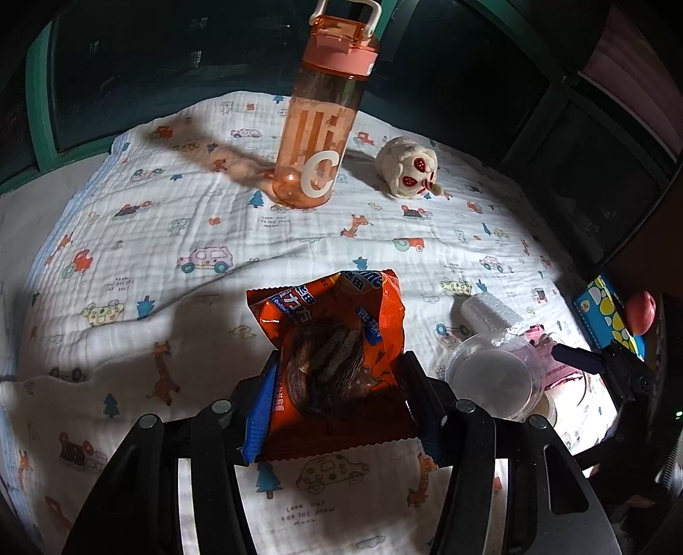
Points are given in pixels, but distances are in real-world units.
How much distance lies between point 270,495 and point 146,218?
28.3 cm

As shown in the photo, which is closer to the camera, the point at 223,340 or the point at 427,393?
the point at 427,393

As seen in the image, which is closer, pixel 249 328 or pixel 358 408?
pixel 358 408

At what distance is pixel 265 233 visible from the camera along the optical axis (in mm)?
252

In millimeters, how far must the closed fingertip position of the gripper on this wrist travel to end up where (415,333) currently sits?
126

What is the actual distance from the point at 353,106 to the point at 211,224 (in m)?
0.183

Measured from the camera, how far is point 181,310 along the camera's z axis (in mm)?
178

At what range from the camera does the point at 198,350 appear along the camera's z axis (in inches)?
6.69

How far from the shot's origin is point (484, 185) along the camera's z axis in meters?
0.544

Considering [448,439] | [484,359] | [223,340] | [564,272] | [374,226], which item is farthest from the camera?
[564,272]

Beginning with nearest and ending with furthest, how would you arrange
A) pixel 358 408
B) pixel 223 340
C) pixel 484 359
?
1. pixel 358 408
2. pixel 223 340
3. pixel 484 359

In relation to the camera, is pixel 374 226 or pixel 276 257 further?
pixel 374 226

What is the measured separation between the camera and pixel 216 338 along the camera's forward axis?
0.179 meters

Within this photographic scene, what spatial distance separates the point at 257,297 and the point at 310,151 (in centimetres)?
17.2

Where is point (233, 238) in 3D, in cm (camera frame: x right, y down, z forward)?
(-10.4, -5.0, 23.6)

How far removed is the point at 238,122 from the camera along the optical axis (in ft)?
1.145

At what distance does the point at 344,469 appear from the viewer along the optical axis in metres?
0.152

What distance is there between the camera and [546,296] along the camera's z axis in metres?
0.355

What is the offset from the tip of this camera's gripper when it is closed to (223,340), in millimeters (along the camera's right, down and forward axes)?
(-87, 3, 50)

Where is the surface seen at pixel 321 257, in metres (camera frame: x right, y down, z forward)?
(-0.019, -0.032, 0.252)

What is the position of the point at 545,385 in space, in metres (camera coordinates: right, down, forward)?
(0.188, 0.087, 0.175)

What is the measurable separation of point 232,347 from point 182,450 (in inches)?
4.84

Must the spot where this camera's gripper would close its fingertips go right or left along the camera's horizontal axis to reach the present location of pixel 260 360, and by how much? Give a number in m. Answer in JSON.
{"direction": "left", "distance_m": 0.058}

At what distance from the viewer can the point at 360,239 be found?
0.279m

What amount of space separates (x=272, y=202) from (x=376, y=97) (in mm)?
347

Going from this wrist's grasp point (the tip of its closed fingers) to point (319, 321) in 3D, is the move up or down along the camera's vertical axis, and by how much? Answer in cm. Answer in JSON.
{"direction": "up", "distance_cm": 2.1}
